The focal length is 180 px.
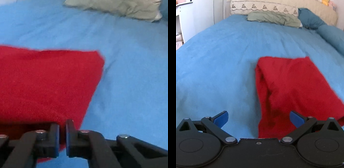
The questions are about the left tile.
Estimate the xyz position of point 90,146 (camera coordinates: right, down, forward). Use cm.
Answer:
(0.4, 3.1, 8.5)

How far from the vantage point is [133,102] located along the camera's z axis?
256 mm

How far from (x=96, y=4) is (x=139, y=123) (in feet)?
3.19

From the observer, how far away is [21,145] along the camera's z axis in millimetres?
77

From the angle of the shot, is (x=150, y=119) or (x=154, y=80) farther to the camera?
(x=154, y=80)

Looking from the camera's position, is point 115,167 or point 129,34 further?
point 129,34

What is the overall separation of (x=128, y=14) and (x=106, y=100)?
88.9 centimetres

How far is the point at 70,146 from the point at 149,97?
0.22 m

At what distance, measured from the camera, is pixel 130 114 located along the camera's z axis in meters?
0.23

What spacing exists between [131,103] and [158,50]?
0.34 metres

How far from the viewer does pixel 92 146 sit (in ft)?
0.27

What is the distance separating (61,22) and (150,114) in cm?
52.6

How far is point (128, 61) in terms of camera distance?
39.4 centimetres

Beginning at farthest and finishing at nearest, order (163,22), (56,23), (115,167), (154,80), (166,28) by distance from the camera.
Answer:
(163,22), (166,28), (56,23), (154,80), (115,167)

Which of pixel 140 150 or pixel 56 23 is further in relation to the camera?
pixel 56 23

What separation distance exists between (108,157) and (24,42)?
0.40 m

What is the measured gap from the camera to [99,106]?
23.5cm

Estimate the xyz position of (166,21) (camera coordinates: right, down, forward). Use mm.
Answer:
(602, -440, 1134)

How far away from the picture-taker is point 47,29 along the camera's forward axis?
0.54 metres

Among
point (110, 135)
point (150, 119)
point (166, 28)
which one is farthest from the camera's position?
point (166, 28)

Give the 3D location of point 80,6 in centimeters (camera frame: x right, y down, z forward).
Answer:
(-1.0, -47.7, 103.9)

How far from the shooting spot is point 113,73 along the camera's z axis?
0.33m

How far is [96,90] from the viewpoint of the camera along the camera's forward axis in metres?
0.27
